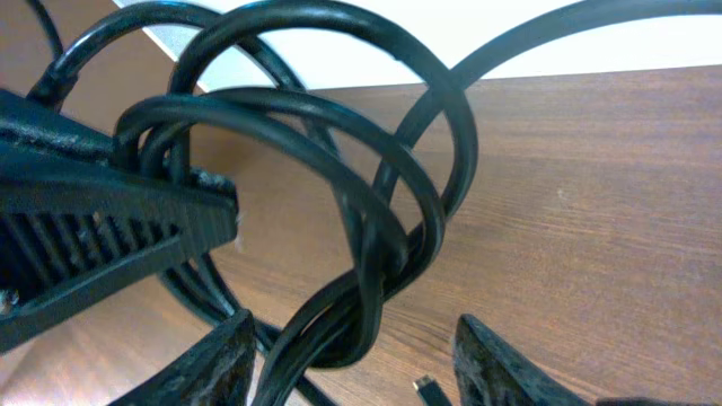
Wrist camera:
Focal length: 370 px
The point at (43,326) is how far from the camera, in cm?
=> 10.2 centimeters
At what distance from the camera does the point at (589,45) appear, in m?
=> 0.462 meters
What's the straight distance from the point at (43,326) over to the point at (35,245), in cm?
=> 2.3 centimeters
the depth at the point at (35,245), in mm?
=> 99 millimeters
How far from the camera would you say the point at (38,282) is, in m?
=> 0.104 meters
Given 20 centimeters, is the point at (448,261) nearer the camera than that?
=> no
